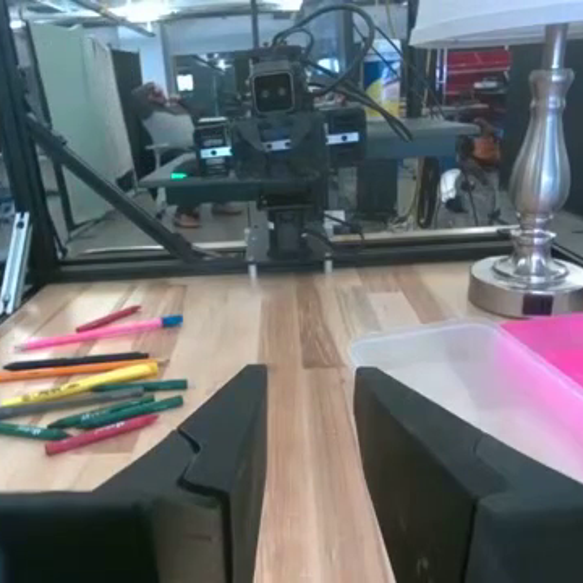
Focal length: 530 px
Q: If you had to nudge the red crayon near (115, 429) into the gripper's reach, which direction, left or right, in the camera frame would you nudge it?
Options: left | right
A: right
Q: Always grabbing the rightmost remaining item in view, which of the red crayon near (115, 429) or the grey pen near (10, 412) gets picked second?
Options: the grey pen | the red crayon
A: the grey pen
